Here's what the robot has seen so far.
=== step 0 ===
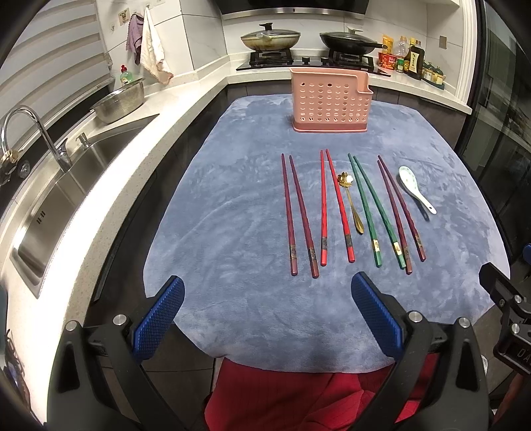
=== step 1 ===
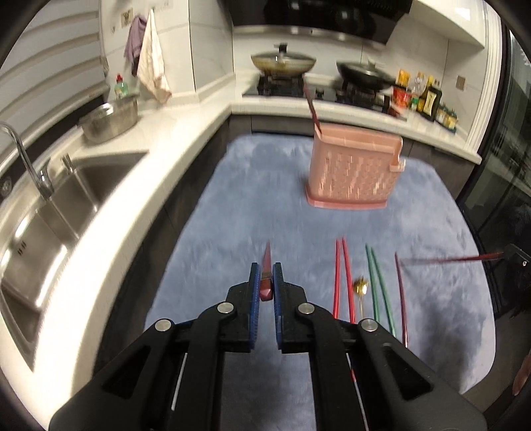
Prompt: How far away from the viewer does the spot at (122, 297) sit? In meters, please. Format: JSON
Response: {"answer_m": 0.247}

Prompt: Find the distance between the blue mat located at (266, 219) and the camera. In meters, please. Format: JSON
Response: {"answer_m": 0.374}

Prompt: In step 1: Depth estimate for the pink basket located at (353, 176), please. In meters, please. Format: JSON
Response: {"answer_m": 0.337}

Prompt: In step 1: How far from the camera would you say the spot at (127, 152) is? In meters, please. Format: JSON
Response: {"answer_m": 0.450}

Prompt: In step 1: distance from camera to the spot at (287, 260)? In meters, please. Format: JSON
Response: {"answer_m": 0.317}

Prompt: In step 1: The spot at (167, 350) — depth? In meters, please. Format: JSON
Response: {"answer_m": 0.049}

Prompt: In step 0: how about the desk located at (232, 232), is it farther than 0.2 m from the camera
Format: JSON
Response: {"answer": true}

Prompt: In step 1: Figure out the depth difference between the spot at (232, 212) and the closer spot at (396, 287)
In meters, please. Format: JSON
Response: {"answer_m": 0.109}

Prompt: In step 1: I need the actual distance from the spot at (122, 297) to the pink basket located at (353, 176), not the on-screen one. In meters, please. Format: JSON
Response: {"answer_m": 0.446}

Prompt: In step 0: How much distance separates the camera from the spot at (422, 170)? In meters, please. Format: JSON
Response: {"answer_m": 0.334}

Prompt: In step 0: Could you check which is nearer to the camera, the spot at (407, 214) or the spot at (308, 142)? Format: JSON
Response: {"answer": "spot at (407, 214)"}

